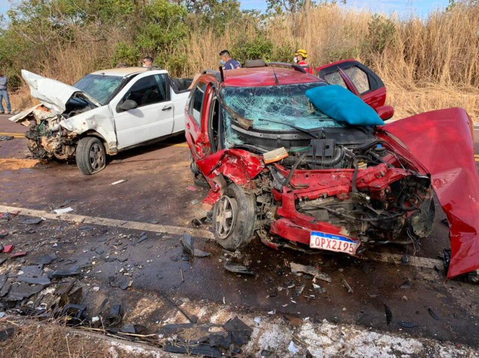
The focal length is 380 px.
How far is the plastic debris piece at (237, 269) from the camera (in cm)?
385.9
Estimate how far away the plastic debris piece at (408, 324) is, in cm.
304.3
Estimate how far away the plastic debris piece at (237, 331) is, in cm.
301.0
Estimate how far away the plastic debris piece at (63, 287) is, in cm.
362.7
